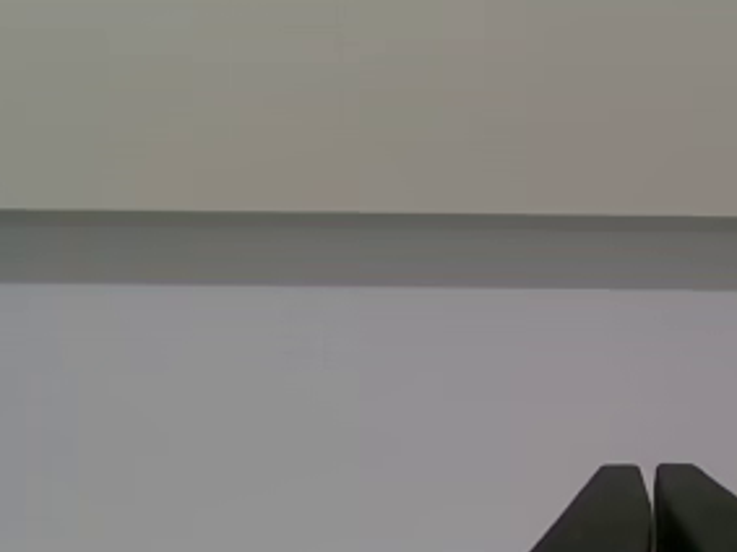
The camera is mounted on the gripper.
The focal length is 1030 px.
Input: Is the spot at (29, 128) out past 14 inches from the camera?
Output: yep
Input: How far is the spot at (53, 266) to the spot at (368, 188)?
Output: 7.2 inches
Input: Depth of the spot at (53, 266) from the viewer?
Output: 22.1 inches
